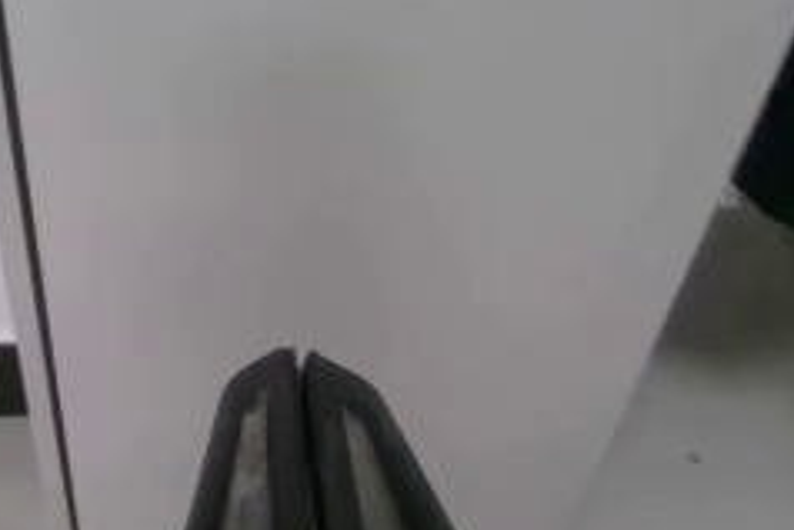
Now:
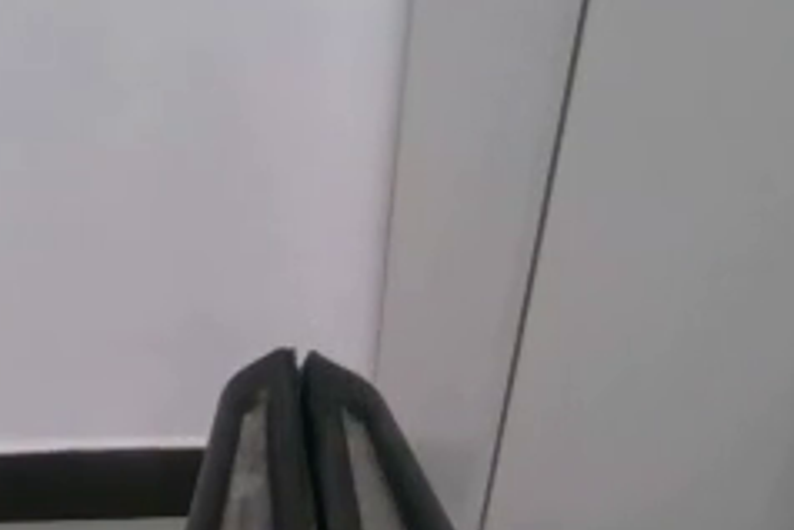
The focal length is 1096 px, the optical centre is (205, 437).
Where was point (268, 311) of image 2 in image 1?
out of view
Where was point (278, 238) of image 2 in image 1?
out of view
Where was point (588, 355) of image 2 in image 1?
[127, 331]
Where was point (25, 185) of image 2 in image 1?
out of view
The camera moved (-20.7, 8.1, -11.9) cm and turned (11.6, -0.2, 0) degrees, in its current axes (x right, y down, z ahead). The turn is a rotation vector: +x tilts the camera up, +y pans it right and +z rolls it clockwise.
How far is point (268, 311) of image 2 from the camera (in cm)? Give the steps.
Same point in image 1: out of view, so can't triangulate
Depth ≈ 77.4 cm
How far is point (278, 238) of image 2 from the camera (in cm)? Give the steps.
Same point in image 1: out of view, so can't triangulate
Depth ≈ 74.2 cm
